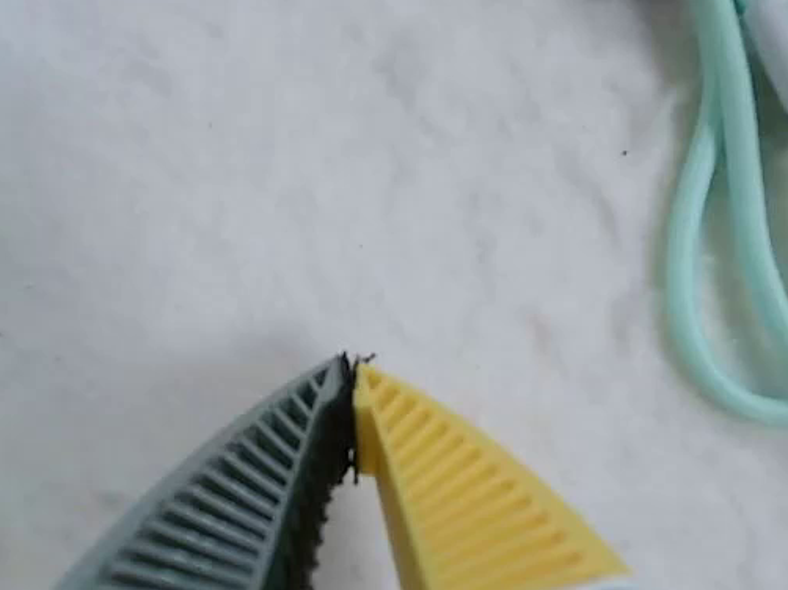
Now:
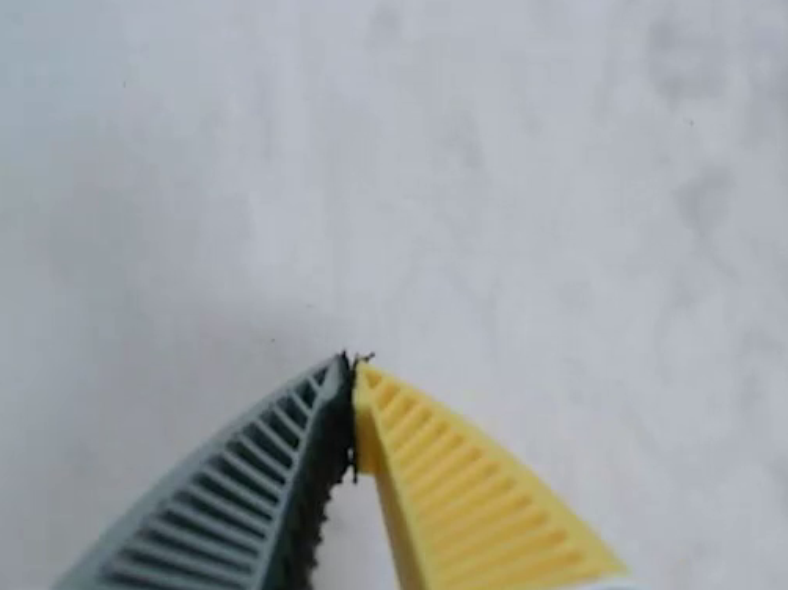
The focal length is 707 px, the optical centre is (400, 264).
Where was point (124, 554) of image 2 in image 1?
on the gripper
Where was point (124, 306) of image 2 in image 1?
out of view
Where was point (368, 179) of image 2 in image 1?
[65, 140]
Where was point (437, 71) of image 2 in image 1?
[109, 3]
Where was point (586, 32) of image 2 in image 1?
out of view
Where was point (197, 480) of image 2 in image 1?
on the gripper
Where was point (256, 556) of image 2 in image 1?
on the gripper
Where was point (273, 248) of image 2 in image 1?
out of view
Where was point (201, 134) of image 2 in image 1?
out of view
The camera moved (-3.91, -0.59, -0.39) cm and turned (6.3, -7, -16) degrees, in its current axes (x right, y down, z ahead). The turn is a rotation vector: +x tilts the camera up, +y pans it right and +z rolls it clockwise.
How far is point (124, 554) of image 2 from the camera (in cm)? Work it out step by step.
Match in image 1: it moves with the camera, so can't triangulate
Depth ≈ 8.6 cm
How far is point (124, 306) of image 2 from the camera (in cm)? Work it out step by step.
Match in image 1: out of view, so can't triangulate
Depth ≈ 17.5 cm
